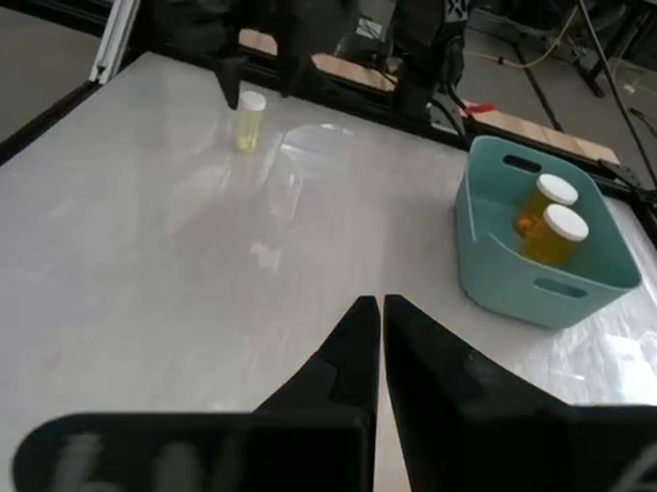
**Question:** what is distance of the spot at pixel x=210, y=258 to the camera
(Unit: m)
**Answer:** 0.367 metres.

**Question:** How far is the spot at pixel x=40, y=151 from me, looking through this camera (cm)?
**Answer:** 40.8 centimetres.

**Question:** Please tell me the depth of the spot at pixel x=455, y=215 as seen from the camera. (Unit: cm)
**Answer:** 49.9 centimetres.

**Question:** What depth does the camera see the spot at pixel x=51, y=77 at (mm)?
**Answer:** 1948 millimetres.

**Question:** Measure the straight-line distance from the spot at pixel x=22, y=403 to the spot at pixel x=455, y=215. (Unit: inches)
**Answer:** 16.5 inches.

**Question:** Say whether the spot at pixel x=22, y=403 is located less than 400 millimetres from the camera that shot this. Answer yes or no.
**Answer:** Yes.

